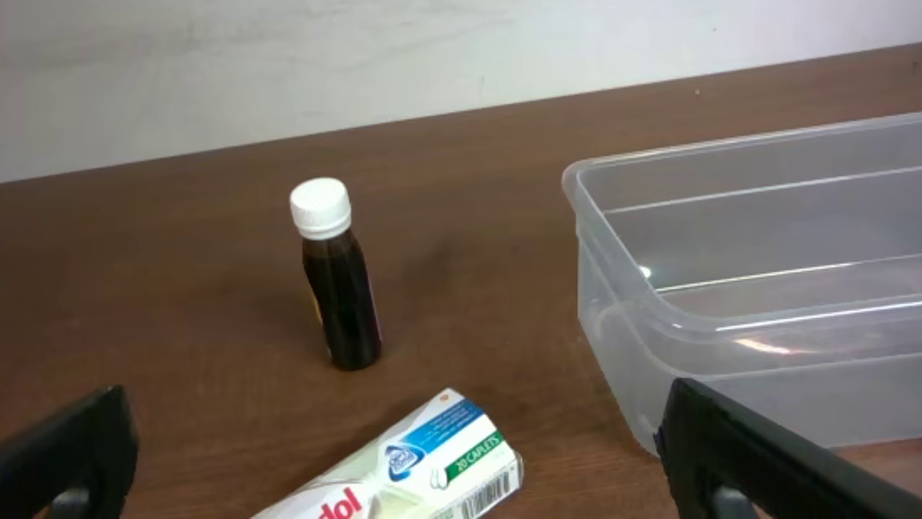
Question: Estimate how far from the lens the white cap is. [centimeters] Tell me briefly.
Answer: Roughly 27.2 centimeters from the viewpoint.

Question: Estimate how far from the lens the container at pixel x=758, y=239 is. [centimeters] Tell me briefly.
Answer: Roughly 32.6 centimeters from the viewpoint.

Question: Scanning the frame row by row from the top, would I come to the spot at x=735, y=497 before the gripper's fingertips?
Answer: No.

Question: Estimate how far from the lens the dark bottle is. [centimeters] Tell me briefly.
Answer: Roughly 28.8 centimeters from the viewpoint.

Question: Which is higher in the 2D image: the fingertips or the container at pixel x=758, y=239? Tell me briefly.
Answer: The container at pixel x=758, y=239 is higher in the 2D image.

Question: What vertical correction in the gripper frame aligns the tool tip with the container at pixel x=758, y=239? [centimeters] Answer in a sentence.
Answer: It's 8.3 centimeters down.

